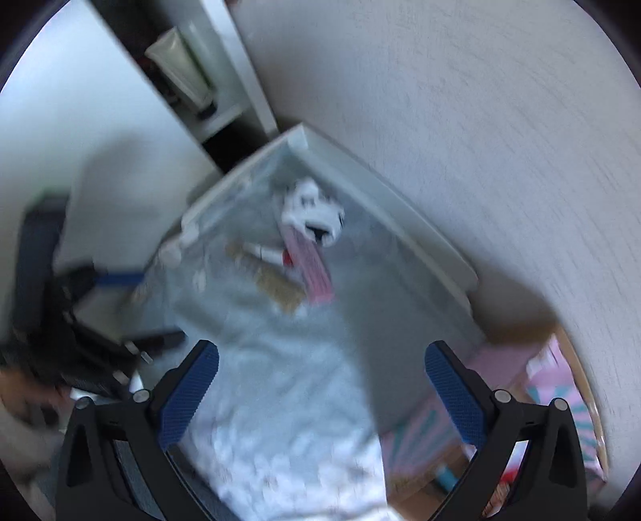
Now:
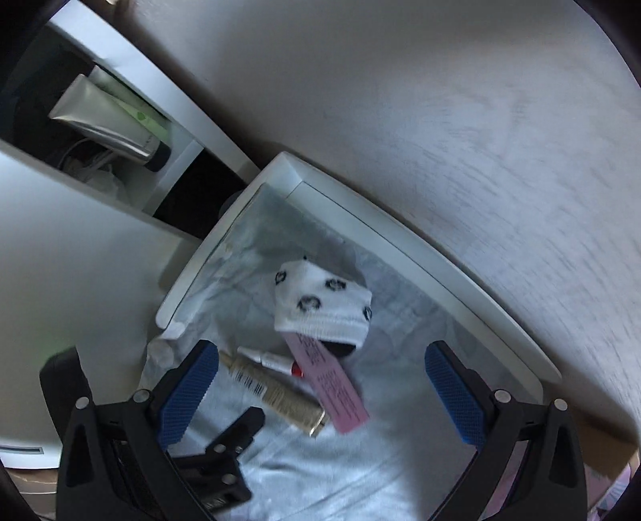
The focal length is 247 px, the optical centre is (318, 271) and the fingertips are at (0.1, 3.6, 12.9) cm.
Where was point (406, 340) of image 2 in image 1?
[364, 243]
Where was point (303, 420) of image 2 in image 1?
[285, 300]
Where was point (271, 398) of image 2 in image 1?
[262, 282]
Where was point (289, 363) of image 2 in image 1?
[282, 251]
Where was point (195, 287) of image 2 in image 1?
[216, 202]
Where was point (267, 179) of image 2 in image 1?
[288, 137]
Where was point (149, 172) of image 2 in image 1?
[197, 119]
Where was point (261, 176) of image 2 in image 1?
[284, 134]
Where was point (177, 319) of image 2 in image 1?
[197, 221]
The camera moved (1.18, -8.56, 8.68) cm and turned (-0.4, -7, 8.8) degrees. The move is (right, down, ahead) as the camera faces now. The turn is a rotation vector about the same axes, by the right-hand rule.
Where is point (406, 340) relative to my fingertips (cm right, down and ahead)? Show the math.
Same point in image 1: (364, 243)
Lens distortion: small
With the camera's turn undone = (364, 243) rotated by (0.4, 7, -8.8) degrees = (391, 231)
Parallax in y = 231 - 340 = -109 px
Pixels from centre = 231 - 271 = -40 px
Depth = (focal length × move down - pixels from centre × move ahead) / parallax = (247 × (-8.56) - (-40) × 8.68) / (-109) = (-2114.32 - (-347.2)) / (-109) = -1767.12 / (-109) = 16.2 cm
Right of the camera ≈ 6.2 cm
Down from the camera ≈ 4.8 cm
Offset = (right, down, depth) - fingertips = (6.2, 4.8, 16.2) - (0.1, 3.6, 12.9) = (6.1, 1.2, 3.3) cm
Between the fingers? no
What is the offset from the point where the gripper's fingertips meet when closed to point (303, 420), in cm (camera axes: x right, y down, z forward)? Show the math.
Same point in image 1: (285, 300)
Lens distortion: too large to triangulate
Estimated depth ≈ 14.4 cm
Right of the camera ≈ -1.0 cm
Down from the camera ≈ 10.0 cm
Offset = (right, down, depth) - fingertips = (-1.0, 10.0, 14.4) - (0.1, 3.6, 12.9) = (-1.1, 6.4, 1.5) cm
Between the fingers? no
